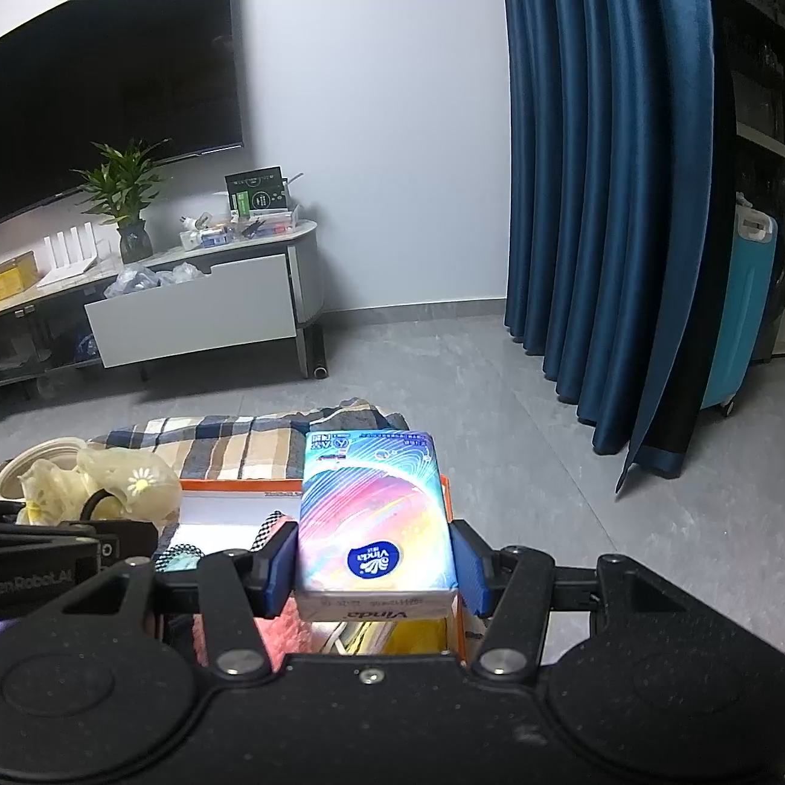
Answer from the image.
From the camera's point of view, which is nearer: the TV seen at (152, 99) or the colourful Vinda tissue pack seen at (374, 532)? the colourful Vinda tissue pack
